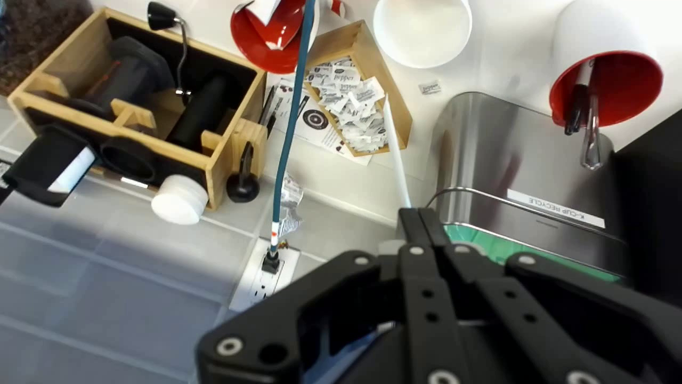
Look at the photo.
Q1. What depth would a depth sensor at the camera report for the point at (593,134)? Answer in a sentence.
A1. Looking through the camera, the point at (593,134) is about 0.389m away.

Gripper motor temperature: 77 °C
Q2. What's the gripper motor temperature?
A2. 77 °C

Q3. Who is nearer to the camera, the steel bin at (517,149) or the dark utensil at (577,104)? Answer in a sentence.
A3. Comparing how far the steel bin at (517,149) and the dark utensil at (577,104) are from the camera, the nearer is the dark utensil.

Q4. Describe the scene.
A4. A black gripper reaches over a light counter that looks like a coffee station. There is a wooden organizer with black coffee gear, a box of small paper packets, red and white cups, and a metal container. A cable runs down to a power outlet by a grey tiled wall.

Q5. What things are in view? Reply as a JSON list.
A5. ["black gripper", "wooden organizer", "black coffee gear", "box of paper packets", "red and white cups", "white round container", "metal container", "blue-green cable", "power outlet", "tiled wall"]

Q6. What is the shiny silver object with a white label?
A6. It is a metal container labelled for K-cup recycling.

